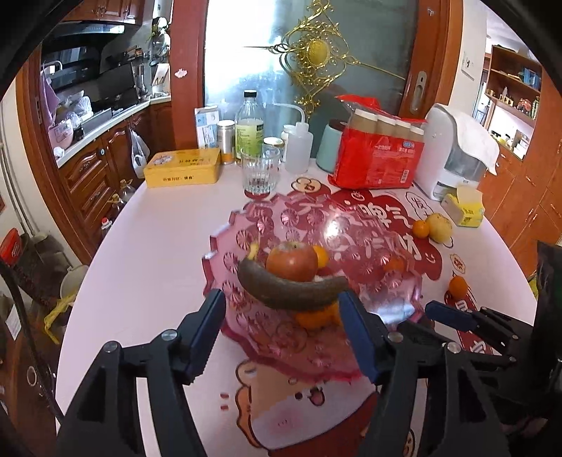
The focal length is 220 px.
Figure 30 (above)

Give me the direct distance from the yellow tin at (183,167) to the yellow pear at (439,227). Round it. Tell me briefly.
Roughly 23 inches in a straight line.
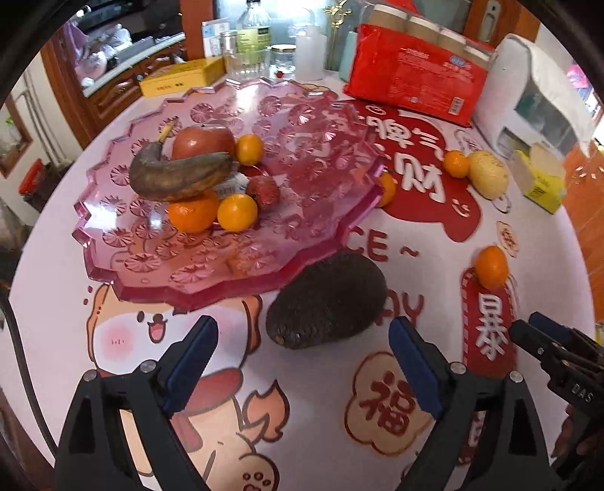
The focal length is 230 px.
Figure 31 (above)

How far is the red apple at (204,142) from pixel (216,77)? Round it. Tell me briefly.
14 inches or so.
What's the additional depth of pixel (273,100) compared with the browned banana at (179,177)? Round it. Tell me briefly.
About 3 inches further away.
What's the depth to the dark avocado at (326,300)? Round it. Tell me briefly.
The camera is 5 inches from the dark avocado at (326,300).
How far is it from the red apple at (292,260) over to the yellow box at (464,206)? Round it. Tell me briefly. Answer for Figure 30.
~22 inches
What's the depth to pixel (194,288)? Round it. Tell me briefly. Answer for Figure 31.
Roughly 4 inches from the viewpoint.
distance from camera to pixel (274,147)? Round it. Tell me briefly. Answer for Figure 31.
9 inches.
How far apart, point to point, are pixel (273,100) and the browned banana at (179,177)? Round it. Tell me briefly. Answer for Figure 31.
roughly 6 inches
